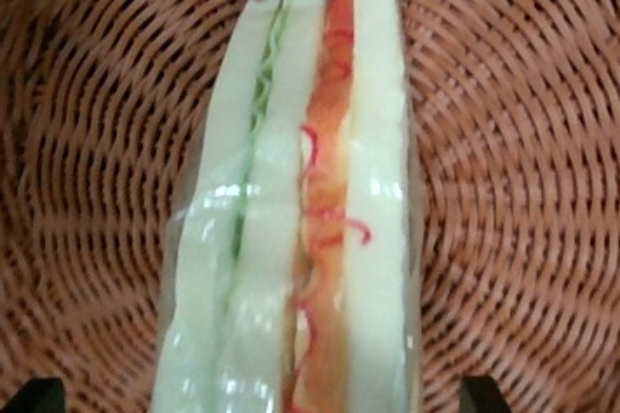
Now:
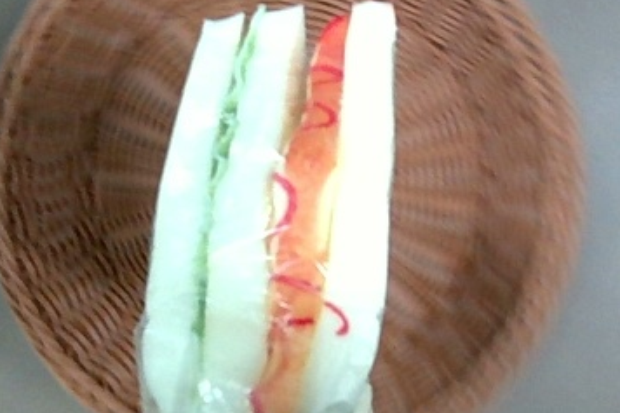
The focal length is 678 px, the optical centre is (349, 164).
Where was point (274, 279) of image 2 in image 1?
moved
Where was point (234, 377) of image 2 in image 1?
moved
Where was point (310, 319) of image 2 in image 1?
moved
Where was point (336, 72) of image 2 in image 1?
moved
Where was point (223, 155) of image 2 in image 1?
moved
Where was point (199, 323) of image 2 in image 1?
moved
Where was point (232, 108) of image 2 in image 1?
moved
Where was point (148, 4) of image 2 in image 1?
out of view
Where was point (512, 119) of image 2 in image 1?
out of view
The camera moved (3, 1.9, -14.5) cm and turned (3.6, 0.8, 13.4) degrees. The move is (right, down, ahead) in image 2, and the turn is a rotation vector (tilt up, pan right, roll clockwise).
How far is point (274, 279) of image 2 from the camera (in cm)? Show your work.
In image 1: it moved, so can't triangulate
Estimated depth ≈ 12.2 cm
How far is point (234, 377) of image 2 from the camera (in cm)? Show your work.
In image 1: it moved, so can't triangulate
Estimated depth ≈ 11.6 cm
